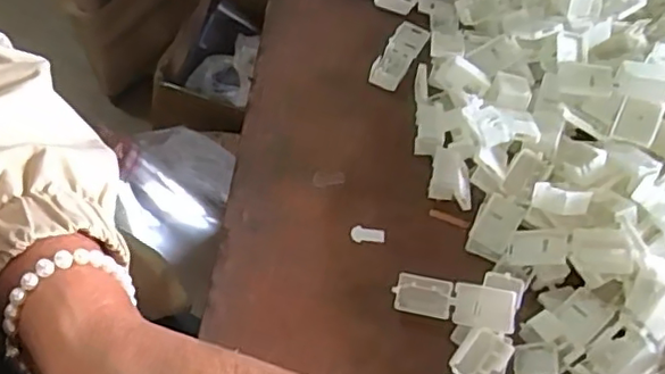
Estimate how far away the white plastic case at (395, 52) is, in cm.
41.0
